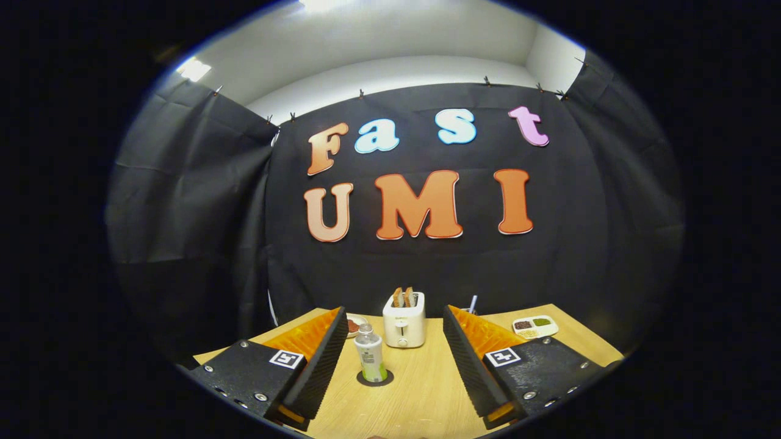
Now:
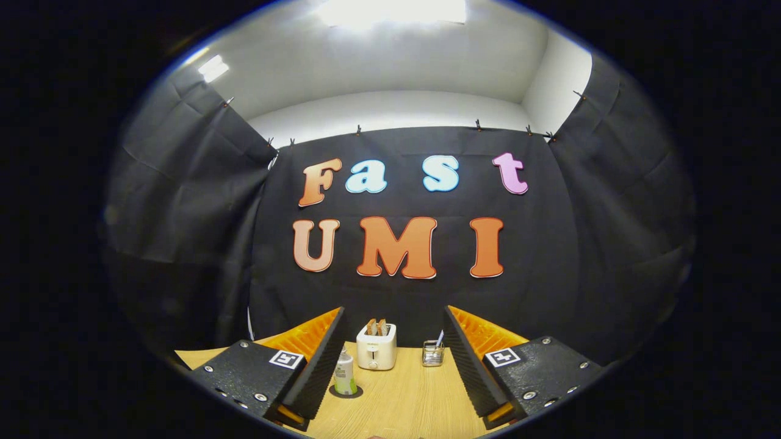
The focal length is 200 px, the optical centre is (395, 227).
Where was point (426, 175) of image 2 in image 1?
[440, 129]
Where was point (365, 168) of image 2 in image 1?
[373, 128]
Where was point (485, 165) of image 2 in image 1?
[501, 117]
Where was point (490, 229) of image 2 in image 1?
[516, 181]
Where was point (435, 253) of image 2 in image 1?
[460, 208]
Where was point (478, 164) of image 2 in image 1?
[493, 116]
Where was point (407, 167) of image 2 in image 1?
[419, 122]
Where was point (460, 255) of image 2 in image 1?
[487, 209]
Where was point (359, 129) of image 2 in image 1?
[361, 93]
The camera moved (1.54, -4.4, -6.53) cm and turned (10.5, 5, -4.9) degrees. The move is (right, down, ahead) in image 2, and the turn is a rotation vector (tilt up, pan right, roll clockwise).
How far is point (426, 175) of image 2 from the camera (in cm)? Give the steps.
Same point in image 1: (440, 129)
Lens distortion: too large to triangulate
Depth by eye ~ 91.8 cm
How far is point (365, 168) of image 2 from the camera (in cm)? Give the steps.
Same point in image 1: (373, 128)
Lens distortion: too large to triangulate
Depth by eye ~ 100.7 cm
